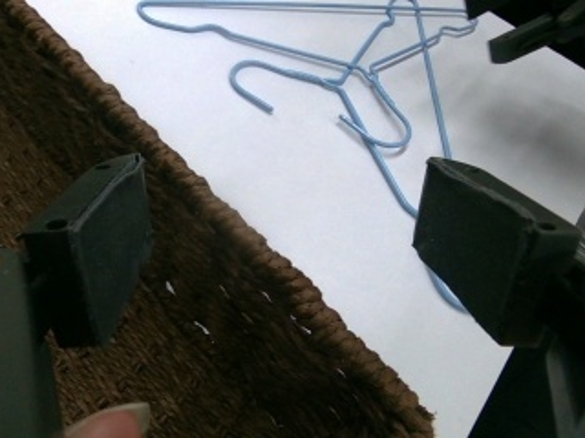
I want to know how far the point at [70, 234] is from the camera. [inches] About 3 inches
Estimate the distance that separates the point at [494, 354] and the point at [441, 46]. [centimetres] About 34 centimetres
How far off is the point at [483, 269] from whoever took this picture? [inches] About 4 inches
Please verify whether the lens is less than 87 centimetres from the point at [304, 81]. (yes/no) Yes
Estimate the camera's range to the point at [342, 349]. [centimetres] About 11 centimetres
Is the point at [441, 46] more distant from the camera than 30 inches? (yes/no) No
